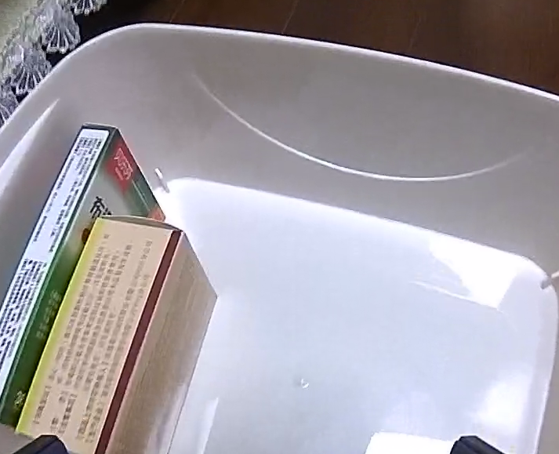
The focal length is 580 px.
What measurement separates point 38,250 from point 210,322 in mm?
106

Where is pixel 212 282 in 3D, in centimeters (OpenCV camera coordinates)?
(-3.7, 3.0, 32.0)

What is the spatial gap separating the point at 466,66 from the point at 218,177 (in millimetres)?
393

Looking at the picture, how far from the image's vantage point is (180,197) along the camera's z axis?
0.348 meters

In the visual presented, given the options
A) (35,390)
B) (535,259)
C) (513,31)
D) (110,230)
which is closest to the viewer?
(35,390)

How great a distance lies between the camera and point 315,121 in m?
0.286

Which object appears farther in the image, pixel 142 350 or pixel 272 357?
pixel 272 357

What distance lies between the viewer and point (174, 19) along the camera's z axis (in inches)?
27.13

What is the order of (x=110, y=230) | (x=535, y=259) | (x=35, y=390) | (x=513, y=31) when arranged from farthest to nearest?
(x=513, y=31) > (x=535, y=259) > (x=110, y=230) > (x=35, y=390)

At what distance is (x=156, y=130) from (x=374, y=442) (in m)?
0.199

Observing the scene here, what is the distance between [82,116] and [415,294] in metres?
0.193

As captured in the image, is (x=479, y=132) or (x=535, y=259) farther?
(x=535, y=259)

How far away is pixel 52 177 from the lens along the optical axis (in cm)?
26.0

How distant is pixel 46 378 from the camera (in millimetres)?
223

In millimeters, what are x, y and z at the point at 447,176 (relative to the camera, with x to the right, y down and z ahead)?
(83, -26, 284)

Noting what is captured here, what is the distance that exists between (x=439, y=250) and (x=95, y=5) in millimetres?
415

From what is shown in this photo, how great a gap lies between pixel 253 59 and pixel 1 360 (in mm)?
172

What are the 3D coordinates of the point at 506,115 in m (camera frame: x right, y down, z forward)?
(0.098, -0.050, 0.240)

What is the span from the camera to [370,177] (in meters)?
0.305

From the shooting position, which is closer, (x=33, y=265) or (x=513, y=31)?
(x=33, y=265)

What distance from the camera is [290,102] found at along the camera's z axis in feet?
0.921

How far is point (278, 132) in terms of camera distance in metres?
0.300

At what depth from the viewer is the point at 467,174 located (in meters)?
0.277
